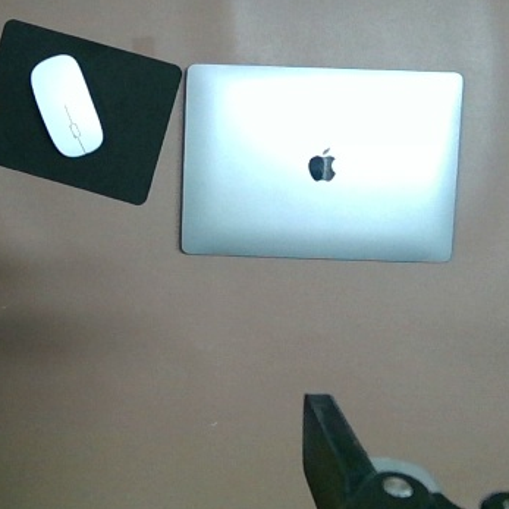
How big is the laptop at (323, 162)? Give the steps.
Real size ≈ 30.2 cm
Endpoints: (183, 158), (456, 167)
Size in the image = √((456 - 183)² + (167 - 158)²) = 273 px
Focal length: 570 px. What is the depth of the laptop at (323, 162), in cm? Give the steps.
Depth = focal length × real size / size in the image = 570 × 30.2 / 273 = 63.1 cm
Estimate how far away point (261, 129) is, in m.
0.630
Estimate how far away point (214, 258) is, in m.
0.645
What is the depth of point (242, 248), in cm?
63.9
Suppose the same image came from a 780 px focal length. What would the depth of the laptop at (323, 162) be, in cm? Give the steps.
Depth = focal length × real size / size in the image = 780 × 30.2 / 273 = 86.3 cm
